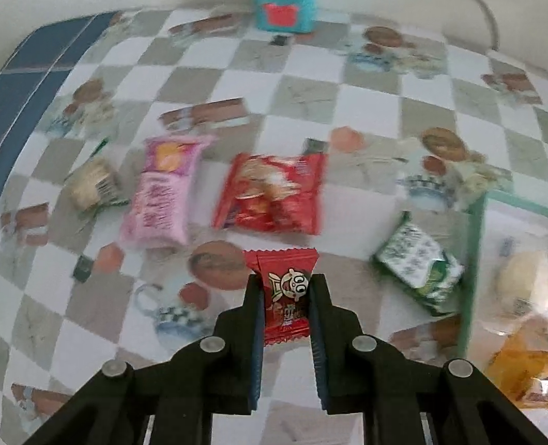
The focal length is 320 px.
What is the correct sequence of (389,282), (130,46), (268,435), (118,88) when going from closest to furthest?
(268,435) → (389,282) → (118,88) → (130,46)

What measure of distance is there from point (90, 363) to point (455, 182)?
0.369 meters

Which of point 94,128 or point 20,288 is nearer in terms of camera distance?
point 20,288

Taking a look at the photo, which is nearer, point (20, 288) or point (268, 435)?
point (268, 435)

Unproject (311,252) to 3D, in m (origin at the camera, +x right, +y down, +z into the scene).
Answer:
(0.015, 0.012, 0.121)

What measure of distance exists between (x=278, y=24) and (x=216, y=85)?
0.119 meters

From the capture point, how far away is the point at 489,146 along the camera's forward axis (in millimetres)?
275

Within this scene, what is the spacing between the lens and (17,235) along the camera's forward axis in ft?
0.891

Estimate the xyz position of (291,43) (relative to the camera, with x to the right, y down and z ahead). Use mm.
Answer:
(20, -217, 343)

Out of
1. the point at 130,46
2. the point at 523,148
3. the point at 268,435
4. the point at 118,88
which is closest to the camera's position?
the point at 268,435

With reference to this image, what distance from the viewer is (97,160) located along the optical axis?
0.273 m

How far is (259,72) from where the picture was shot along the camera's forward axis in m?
0.326

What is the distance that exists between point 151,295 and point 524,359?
0.295 meters

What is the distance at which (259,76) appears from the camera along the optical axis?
0.324 meters

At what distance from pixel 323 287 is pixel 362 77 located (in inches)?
11.27

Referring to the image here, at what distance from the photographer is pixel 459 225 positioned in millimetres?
249

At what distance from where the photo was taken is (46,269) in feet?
0.841

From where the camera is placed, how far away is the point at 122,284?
9.80 inches

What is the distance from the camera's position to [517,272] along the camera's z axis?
0.199m

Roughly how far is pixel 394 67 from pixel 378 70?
0.072ft

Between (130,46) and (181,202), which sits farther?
(130,46)

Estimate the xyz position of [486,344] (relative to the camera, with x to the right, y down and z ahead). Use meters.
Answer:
(0.173, 0.104, 0.205)

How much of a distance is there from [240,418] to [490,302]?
22.2 centimetres
